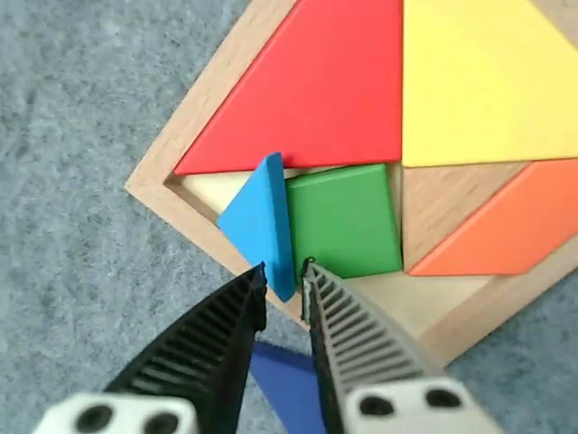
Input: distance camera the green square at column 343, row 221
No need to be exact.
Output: Approx. 124 mm
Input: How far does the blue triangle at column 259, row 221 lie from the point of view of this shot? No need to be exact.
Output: Approx. 120 mm
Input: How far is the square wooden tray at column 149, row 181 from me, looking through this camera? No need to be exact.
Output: Approx. 128 mm
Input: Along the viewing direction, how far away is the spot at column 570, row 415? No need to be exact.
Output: Approx. 150 mm
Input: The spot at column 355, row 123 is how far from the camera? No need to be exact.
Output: Approx. 113 mm
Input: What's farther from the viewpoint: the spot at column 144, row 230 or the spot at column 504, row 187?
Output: The spot at column 144, row 230
